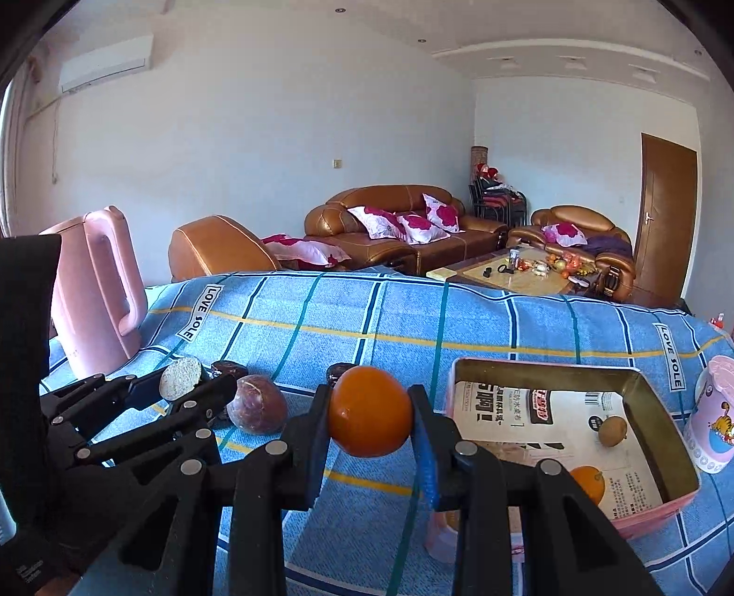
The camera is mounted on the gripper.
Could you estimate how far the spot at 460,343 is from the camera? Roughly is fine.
28 cm
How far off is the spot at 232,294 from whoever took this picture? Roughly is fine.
36 cm
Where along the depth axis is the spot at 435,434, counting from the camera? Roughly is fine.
8 cm
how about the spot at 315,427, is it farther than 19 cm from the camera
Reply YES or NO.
NO
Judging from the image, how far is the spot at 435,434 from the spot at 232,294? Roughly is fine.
35 cm
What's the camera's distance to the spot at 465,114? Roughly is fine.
350 cm
